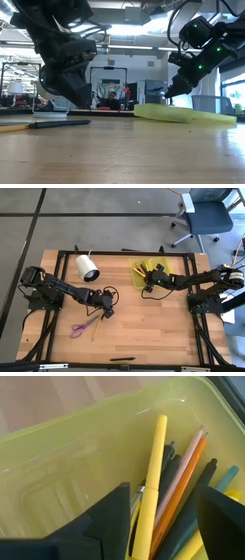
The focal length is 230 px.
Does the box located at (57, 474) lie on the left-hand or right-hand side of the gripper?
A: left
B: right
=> A: left
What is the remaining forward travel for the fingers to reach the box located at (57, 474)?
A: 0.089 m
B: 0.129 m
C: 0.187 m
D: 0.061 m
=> D: 0.061 m
